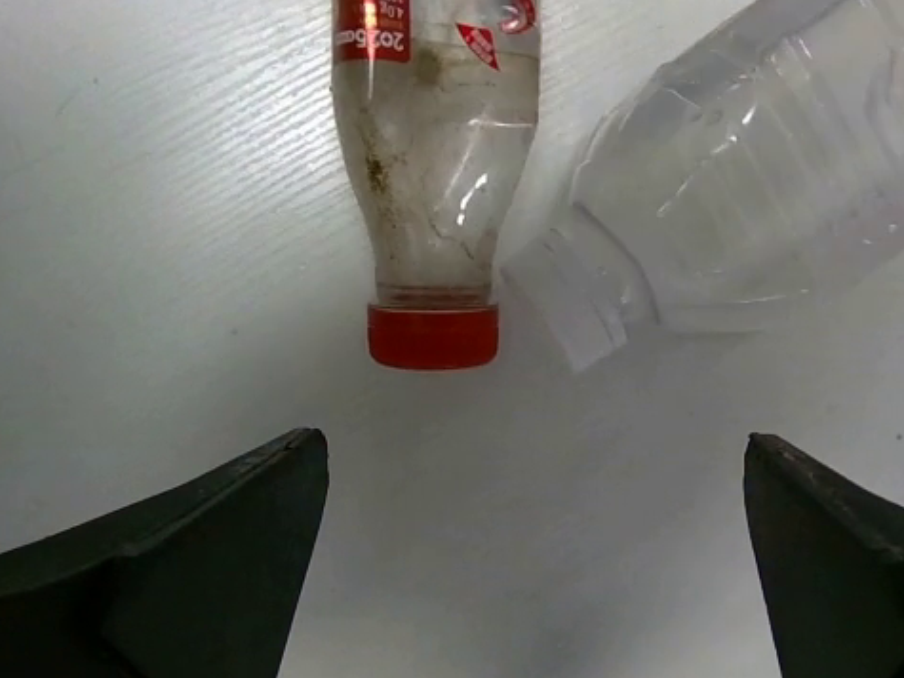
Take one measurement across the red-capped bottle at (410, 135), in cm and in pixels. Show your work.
Physical size ≈ 5.6 cm
Endpoints: (339, 135), (533, 135)
Size in the image = 533 - 339 = 194 px
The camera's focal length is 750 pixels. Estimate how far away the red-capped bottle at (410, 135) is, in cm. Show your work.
Distance = focal length * physical size / size in the image = 750 * 5.6 / 194 = 21.6 cm
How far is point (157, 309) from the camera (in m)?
0.235
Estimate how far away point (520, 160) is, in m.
0.224
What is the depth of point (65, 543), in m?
0.088
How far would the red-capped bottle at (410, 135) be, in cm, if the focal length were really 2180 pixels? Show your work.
Distance = focal length * physical size / size in the image = 2180 * 5.6 / 194 = 62.9 cm
